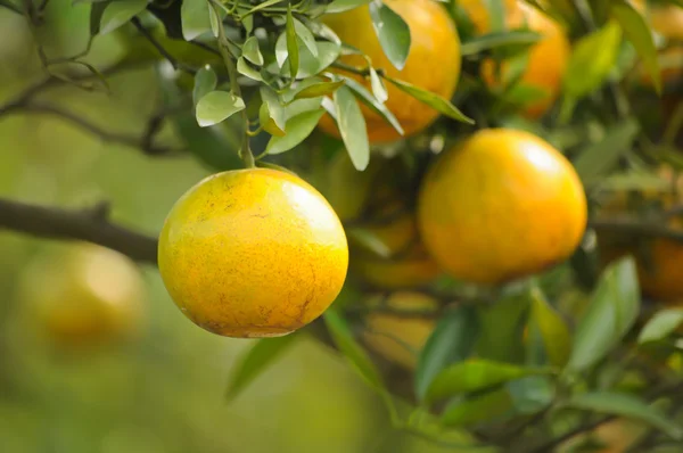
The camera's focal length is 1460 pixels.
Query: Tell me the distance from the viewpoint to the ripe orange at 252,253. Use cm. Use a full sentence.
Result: Seen from the camera, the ripe orange at 252,253 lies at a depth of 53.5 centimeters.
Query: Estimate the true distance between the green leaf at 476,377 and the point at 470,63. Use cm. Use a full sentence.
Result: The distance of the green leaf at 476,377 from the point at 470,63 is about 16.3 centimeters.
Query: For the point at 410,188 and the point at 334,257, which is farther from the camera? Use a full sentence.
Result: When the point at 410,188 and the point at 334,257 are compared by camera distance, the farther is the point at 410,188.
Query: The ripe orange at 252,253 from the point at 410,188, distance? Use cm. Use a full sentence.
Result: The real-world distance between the ripe orange at 252,253 and the point at 410,188 is approximately 27.9 centimeters.
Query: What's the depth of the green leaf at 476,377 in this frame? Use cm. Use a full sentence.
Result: The distance between the lens and the green leaf at 476,377 is 72.0 centimeters.
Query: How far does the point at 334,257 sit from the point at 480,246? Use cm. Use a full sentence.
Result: The distance separating the point at 480,246 and the point at 334,257 is roughly 19.6 centimeters.
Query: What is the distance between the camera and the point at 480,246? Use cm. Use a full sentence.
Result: The point at 480,246 appears at a camera distance of 72.9 centimeters.
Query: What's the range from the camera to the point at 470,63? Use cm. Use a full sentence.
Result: The camera is separated from the point at 470,63 by 75.7 centimeters.
